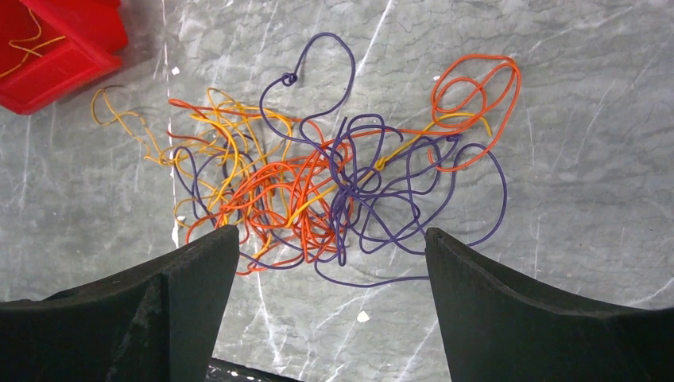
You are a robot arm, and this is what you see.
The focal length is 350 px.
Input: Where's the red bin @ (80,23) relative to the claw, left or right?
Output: Left
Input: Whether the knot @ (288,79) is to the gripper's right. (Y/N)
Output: N
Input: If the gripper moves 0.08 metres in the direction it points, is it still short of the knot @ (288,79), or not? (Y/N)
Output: Y
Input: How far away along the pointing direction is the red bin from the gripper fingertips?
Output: Approximately 0.159 metres
